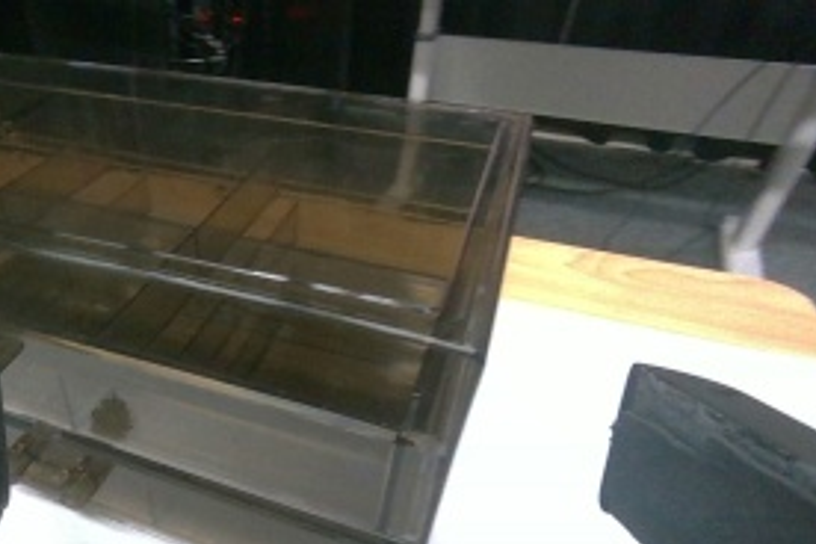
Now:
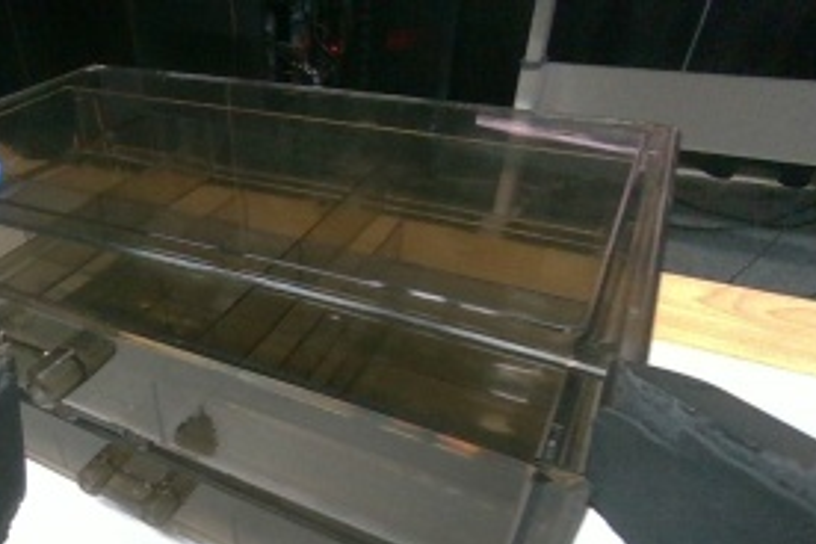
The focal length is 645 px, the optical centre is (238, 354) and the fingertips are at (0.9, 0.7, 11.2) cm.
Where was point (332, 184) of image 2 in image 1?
[233, 169]
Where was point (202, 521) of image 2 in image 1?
[120, 501]
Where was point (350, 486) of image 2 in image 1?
[254, 460]
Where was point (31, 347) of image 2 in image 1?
out of view
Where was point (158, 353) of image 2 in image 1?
[64, 349]
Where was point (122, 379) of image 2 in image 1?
[32, 374]
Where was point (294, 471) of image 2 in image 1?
[203, 449]
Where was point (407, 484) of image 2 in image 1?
[302, 455]
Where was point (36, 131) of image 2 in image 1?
out of view
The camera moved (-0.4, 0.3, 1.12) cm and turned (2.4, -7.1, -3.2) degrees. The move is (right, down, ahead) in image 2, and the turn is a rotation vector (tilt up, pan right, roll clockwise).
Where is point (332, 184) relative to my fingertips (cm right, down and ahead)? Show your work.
Match in image 1: (233, 169)
Lens distortion: small
Without the rotation = (233, 169) rotated by (-2.4, 7.1, 3.2) degrees = (322, 199)
Parallax in y = 199 - 184 = 15 px
Pixels from centre = 199 - 354 = -155 px
Depth = (focal length * move down - pixels from centre * move ahead) / parallax = (645 * 0.3 - (-155) * 1.12) / 15 = (193.5 - (-173.6)) / 15 = 367.1 / 15 = 24.5 cm
Right of the camera = (x - centre x) * depth / focal length = (332 - 238) * 24.5 / 645 = 3.6 cm
Down from the camera = (y - centre y) * depth / focal length = (184 - 354) * 24.5 / 645 = -6.5 cm
Offset = (right, down, depth) - fingertips = (3.6, -6.5, 24.5) - (0.9, 0.7, 11.2) = (2.7, -7.2, 13.3) cm
Between the fingers? no
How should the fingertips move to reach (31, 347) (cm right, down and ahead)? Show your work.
Match in image 1: out of view, so can't triangulate
Estimated depth ≈ 15.1 cm
Right of the camera = (x - centre x) * depth / focal length = (31 - 238) * 15.1 / 645 = -4.8 cm
Down from the camera = (y - centre y) * depth / focal length = (347 - 354) * 15.1 / 645 = -0.2 cm
Offset = (right, down, depth) - fingertips = (-4.8, -0.2, 15.1) - (0.9, 0.7, 11.2) = (-5.7, -0.9, 3.9) cm
Between the fingers? no
